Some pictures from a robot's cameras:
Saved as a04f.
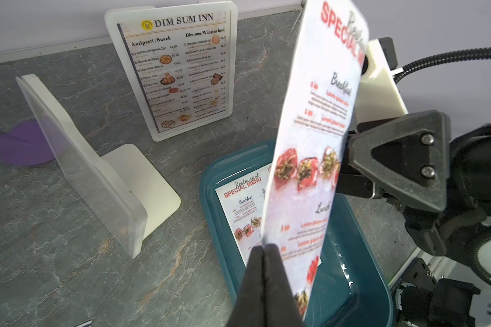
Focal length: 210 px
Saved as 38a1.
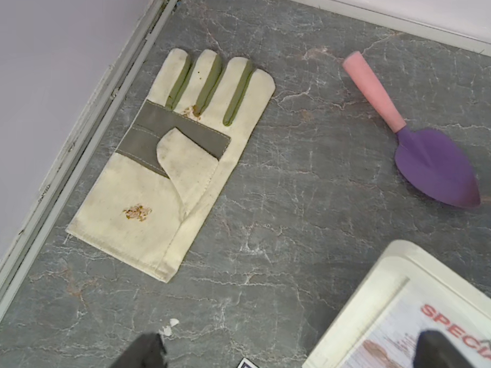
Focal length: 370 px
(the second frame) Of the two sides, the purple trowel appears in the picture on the right.
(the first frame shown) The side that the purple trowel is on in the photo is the left.
